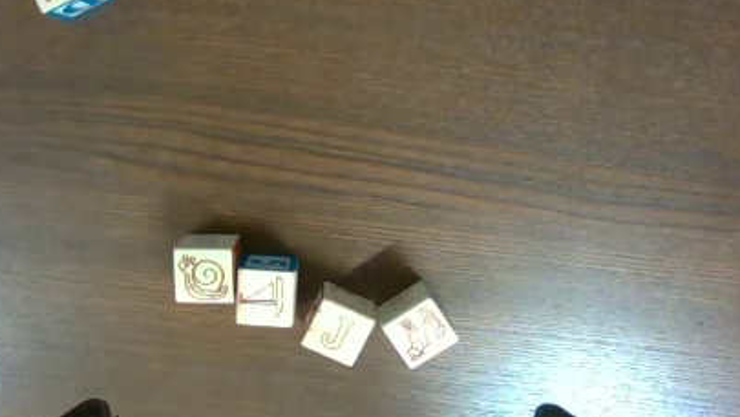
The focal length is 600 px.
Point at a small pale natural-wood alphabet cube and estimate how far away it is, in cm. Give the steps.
Location: (342, 317)
Opposite edges: (325, 356), (352, 294)
Size in pixels = sqrt((352 - 325)^2 + (356 - 294)^2) = 68 px
Real size ≈ 3.5 cm
Distance from the camera = focal length * real size / size in pixels = 600 * 3.5 / 68 = 30.9 cm
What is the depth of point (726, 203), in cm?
32.3
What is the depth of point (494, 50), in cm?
30.8
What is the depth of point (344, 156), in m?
0.321
